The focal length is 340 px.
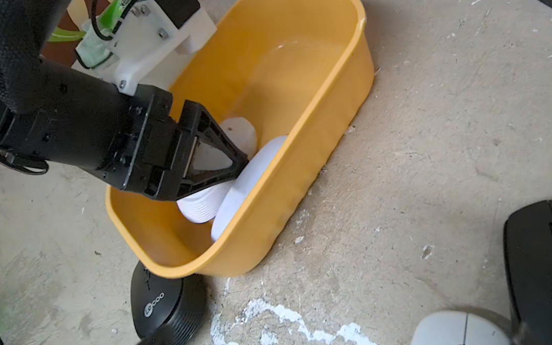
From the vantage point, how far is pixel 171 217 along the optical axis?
1.092ft

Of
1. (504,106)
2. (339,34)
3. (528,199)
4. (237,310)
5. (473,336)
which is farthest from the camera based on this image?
(339,34)

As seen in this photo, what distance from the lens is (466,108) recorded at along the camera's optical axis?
24.1cm

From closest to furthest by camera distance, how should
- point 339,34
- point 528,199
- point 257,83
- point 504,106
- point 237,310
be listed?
point 528,199
point 504,106
point 237,310
point 339,34
point 257,83

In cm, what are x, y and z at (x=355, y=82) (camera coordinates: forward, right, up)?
(26.4, 6.5, 6.7)

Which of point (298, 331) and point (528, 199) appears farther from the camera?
point (298, 331)

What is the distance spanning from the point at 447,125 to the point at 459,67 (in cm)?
5.1

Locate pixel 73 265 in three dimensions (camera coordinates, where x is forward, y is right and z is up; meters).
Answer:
(0.421, -0.213, -0.093)

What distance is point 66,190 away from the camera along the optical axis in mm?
497

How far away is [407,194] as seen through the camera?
0.793ft

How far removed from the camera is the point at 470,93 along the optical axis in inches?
9.60

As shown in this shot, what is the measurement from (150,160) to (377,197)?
16.0cm

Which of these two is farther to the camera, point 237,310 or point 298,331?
point 237,310

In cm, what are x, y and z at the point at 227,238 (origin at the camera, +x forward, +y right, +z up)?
(23.8, -2.9, -4.0)

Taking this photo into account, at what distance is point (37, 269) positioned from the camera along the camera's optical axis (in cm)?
45.4

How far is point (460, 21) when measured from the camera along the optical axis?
27.4 cm

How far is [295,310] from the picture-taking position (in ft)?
0.840

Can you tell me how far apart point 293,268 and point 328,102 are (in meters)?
0.122

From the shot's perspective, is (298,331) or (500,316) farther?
(298,331)

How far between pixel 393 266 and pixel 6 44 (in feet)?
0.779

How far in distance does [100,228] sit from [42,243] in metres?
0.100

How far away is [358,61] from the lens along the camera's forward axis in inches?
10.11

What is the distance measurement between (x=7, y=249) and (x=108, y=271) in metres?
0.210
